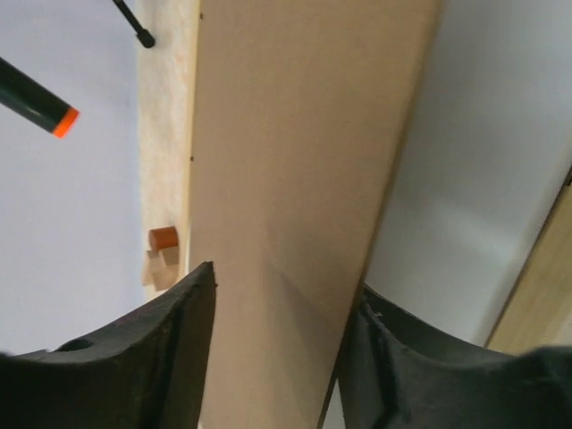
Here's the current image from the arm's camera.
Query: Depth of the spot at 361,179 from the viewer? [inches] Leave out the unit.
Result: 4
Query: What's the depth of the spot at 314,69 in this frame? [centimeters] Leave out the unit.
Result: 11
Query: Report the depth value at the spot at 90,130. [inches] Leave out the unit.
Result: 22
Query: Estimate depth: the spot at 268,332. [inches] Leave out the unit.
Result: 6
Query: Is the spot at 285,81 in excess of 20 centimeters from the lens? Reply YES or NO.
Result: NO.
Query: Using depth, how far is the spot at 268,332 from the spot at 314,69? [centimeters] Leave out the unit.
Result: 10
